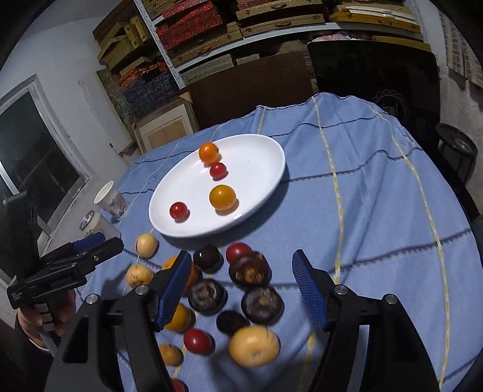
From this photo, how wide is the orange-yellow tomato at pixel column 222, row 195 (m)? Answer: 0.035
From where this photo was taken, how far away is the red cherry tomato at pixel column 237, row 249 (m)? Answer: 0.200
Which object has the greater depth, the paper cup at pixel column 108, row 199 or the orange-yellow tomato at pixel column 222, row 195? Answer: paper cup
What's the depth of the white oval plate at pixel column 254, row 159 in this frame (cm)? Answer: 34.1
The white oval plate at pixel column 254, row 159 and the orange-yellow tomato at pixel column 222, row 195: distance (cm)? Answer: 12.7
